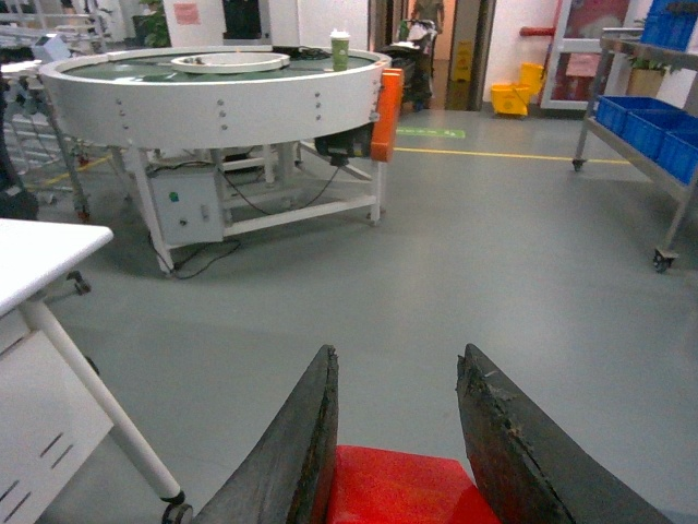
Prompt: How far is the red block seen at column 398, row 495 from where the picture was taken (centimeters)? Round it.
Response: 8

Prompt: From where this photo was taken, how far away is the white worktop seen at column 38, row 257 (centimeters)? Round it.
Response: 66

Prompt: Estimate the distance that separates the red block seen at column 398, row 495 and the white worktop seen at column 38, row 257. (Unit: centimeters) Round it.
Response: 76

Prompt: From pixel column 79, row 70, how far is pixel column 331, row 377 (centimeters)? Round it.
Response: 258

